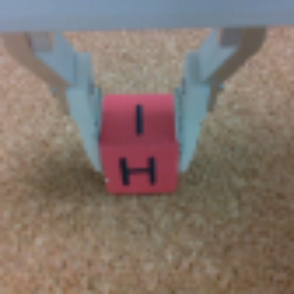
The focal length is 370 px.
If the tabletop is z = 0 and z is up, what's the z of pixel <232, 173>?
0.000 m.
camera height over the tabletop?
0.155 m.
